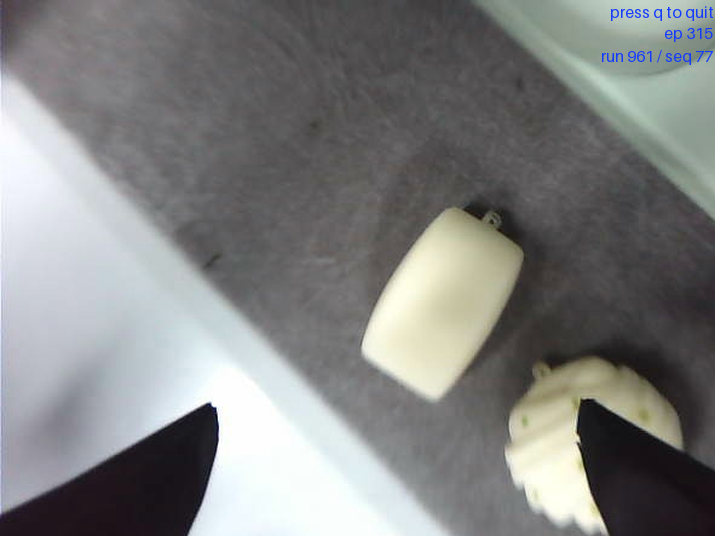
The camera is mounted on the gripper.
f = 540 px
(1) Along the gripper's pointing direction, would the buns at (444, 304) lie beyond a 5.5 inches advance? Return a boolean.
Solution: False
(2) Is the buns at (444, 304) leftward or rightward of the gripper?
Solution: Right.
